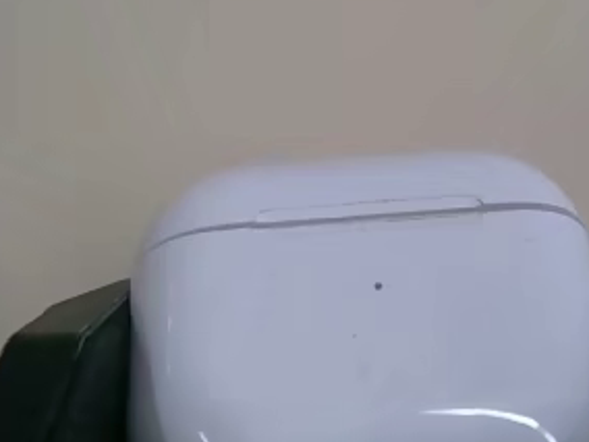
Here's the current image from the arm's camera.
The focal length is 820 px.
Say the depth of the surface at 198,382.
A) 8 centimetres
B) 5 centimetres
A
is the surface at 407,378 further away than 3 centimetres from cam
A) Yes
B) No
A
What distance separates the surface at 254,397 from the camera?
A) 4 centimetres
B) 7 centimetres
B
Depth of the surface at 332,233 from the viewer?
A) 18 centimetres
B) 8 centimetres
C) 6 centimetres
D) 12 centimetres
B
Quick one: depth of the surface at 281,274?
A) 4 centimetres
B) 8 centimetres
B
From where this photo was taken, how far away is the surface at 453,316?
A) 5 centimetres
B) 3 centimetres
C) 2 centimetres
D) 8 centimetres
D
